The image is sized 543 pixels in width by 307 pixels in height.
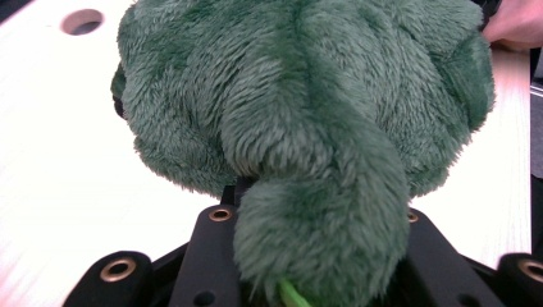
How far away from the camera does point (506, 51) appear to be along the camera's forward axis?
33.2 cm

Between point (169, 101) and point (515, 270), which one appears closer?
point (515, 270)

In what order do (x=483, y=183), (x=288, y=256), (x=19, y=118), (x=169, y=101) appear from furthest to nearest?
(x=19, y=118) → (x=483, y=183) → (x=169, y=101) → (x=288, y=256)

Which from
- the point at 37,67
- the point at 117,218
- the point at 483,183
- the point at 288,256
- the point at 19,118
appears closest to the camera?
the point at 288,256

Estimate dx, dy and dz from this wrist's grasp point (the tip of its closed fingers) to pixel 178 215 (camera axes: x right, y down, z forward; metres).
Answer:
(-0.088, 0.044, 0.119)

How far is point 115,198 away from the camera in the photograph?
0.24 m

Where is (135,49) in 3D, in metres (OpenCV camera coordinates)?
(-0.046, -0.035, 0.093)

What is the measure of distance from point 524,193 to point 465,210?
2.41 inches

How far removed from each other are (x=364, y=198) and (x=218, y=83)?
0.05m

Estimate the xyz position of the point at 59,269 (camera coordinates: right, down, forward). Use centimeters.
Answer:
(-16.3, 8.9, 21.2)

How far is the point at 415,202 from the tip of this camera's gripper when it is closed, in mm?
178

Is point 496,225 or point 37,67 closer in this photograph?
point 496,225

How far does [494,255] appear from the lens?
224 mm

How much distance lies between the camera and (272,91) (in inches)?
3.00

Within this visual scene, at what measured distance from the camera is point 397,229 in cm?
6.5

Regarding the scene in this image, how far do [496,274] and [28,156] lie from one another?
1.112 feet

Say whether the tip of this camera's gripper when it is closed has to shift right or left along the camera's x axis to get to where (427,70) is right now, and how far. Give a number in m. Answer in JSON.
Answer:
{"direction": "right", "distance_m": 0.040}

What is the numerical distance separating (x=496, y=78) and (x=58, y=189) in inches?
18.17

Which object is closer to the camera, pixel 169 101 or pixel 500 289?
pixel 500 289

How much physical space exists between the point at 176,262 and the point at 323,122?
0.05 m

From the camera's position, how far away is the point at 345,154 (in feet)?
0.22

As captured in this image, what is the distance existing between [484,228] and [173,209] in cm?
26.4

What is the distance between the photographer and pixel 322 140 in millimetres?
69

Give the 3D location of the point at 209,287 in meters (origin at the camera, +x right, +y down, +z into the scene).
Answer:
(-0.013, 0.027, 0.056)

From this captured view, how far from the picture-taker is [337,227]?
6.2cm

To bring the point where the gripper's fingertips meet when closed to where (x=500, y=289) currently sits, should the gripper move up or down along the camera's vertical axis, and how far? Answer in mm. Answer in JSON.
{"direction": "down", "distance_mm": 24}

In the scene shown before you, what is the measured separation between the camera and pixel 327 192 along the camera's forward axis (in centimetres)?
6.6
